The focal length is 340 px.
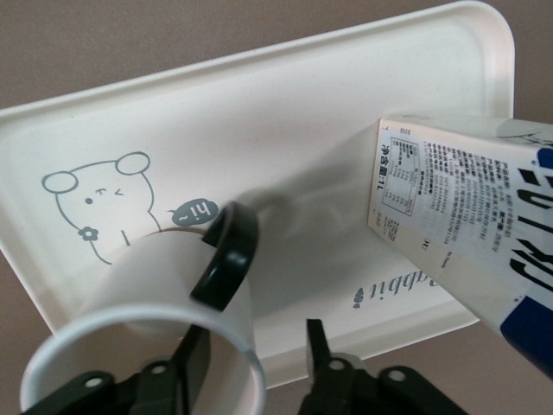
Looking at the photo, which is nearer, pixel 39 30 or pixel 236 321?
pixel 236 321

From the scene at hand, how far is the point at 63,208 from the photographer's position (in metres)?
0.189

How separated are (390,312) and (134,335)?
0.591 feet

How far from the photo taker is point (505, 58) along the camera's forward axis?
7.70 inches

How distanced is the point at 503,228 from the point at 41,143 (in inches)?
8.74

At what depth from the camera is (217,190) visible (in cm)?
20.0

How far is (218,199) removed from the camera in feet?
0.663

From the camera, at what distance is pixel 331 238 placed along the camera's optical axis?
223mm

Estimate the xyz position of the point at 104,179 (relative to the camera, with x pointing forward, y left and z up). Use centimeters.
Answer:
(18.8, 9.8, 1.8)

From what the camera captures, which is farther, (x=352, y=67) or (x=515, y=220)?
(x=352, y=67)

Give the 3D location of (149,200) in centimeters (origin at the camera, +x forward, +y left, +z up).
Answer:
(19.5, 7.6, 0.7)

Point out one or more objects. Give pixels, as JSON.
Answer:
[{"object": "mug", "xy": [152, 321]}]

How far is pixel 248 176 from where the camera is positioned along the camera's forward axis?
200 millimetres

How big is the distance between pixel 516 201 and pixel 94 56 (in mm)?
200

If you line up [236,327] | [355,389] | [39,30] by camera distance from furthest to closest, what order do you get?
1. [39,30]
2. [236,327]
3. [355,389]

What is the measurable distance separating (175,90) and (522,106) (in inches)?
8.47

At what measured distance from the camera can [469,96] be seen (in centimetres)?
20.5

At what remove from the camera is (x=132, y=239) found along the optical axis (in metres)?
0.202
